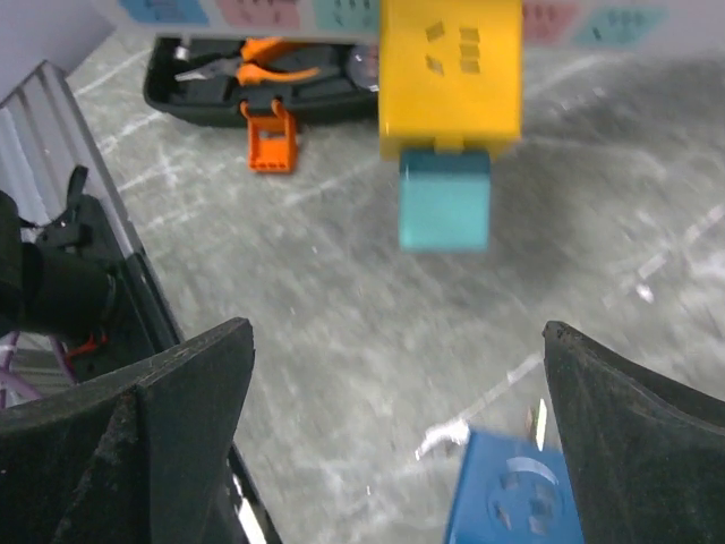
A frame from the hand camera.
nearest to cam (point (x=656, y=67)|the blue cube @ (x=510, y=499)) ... The blue cube @ (x=510, y=499).
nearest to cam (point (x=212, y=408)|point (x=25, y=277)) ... Point (x=212, y=408).
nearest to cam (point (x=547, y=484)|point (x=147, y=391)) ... Point (x=147, y=391).
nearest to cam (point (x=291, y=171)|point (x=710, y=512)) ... Point (x=710, y=512).
